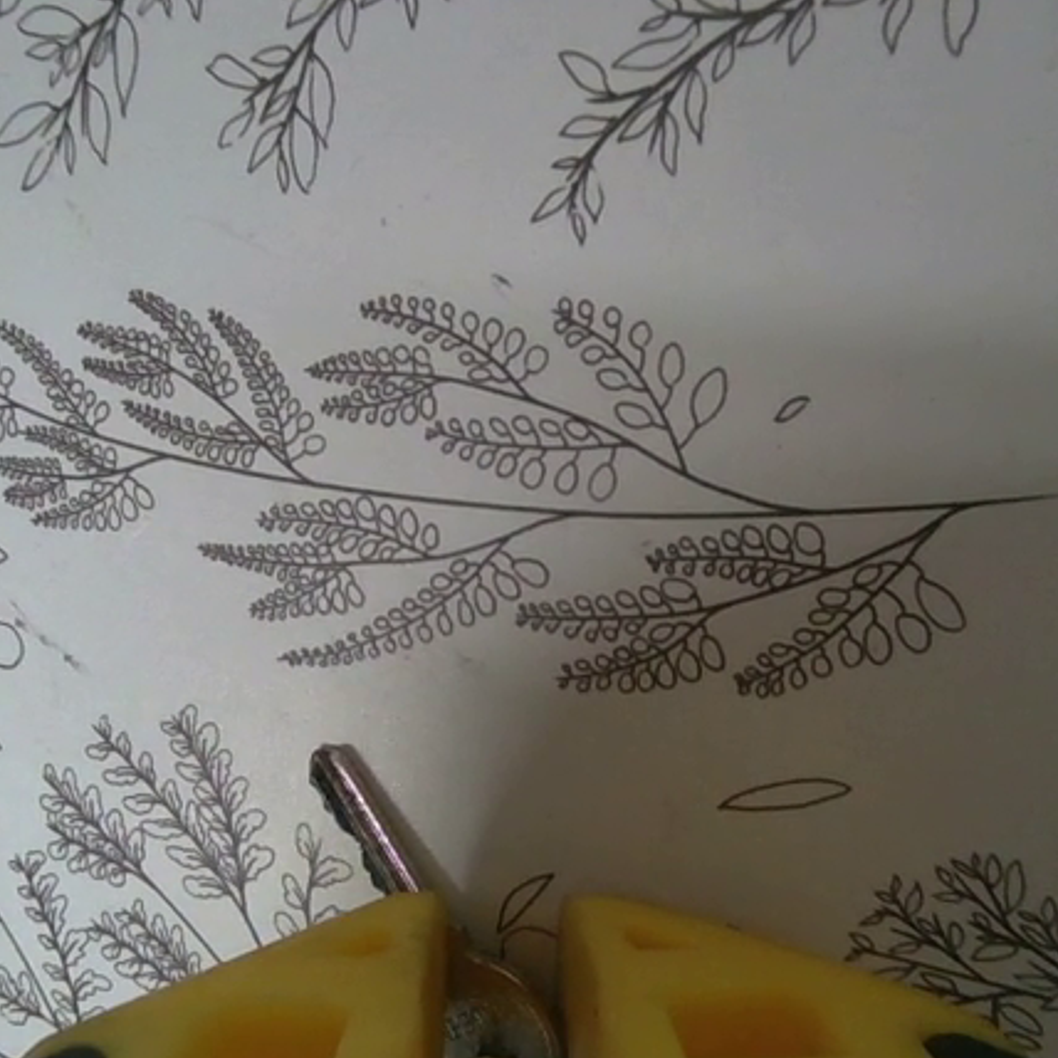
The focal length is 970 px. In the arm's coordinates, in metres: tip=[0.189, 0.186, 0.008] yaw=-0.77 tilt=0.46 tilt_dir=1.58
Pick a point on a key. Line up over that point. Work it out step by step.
Key: pixel (503, 1046)
Going straight down, the gripper lands at: (510, 930)
Error right in the picture ≈ -0.002 m
Error up in the picture ≈ -0.013 m
Picture right, in the arm's axes = (cos(yaw), sin(yaw)) = (cos(-0.77), sin(-0.77)) = (0.718, -0.696)
Picture up, in the arm's axes = (-sin(yaw), cos(yaw)) = (0.696, 0.718)
Move = error right * picture right + error up * picture up = -0.002 * (0.718, -0.696) + (-0.013) * (0.696, 0.718) = (-0.010, -0.008) m
Goal = tip + move = (0.189, 0.186) + (-0.010, -0.008) = (0.179, 0.178) m
Distance to move = sqrt((-0.010)^2 + (-0.008)^2) = 0.013 m
Lined up to begin with (within 0.02 m)? 0.013 < 0.02, so yes
